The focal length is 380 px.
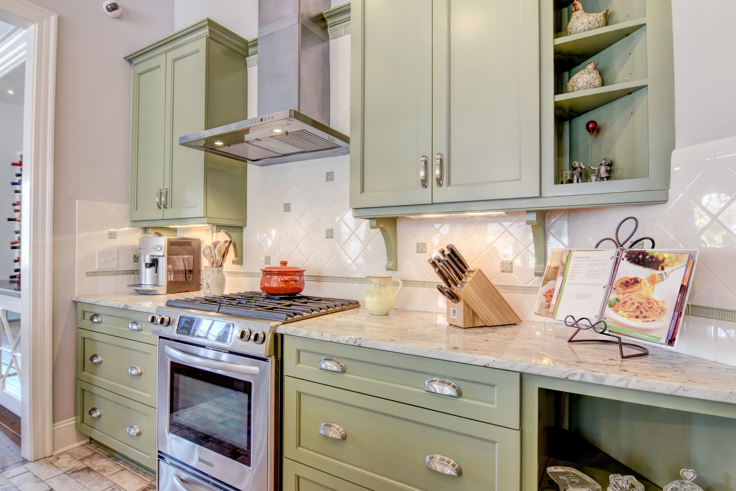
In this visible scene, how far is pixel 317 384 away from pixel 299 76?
1.56 meters

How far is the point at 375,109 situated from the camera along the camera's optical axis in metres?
1.70

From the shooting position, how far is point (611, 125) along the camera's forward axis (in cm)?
141

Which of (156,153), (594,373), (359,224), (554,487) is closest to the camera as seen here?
(594,373)

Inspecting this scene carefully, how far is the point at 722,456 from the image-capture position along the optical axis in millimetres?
966

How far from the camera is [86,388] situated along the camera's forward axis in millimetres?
2371

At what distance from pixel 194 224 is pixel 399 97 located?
1.58 meters

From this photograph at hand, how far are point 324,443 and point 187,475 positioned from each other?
820mm

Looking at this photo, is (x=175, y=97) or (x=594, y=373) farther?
(x=175, y=97)

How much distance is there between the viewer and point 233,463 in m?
1.57

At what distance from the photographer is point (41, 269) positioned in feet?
7.46

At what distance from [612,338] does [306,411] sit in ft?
3.67

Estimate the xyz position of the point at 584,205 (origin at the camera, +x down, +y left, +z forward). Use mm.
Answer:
(-137, -744, 1307)

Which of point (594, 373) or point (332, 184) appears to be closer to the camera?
point (594, 373)

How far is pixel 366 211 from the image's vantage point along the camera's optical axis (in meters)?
1.76

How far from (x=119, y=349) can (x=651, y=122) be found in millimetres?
2680

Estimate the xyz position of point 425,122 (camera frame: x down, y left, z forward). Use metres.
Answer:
(-0.51, -0.24, 1.58)

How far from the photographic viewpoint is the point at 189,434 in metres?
1.75

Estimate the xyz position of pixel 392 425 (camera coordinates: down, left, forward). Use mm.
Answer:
(593, -81, 1250)

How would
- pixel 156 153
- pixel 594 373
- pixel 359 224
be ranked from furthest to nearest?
pixel 156 153
pixel 359 224
pixel 594 373

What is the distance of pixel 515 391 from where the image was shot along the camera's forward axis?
3.42 feet

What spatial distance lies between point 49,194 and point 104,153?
464 mm
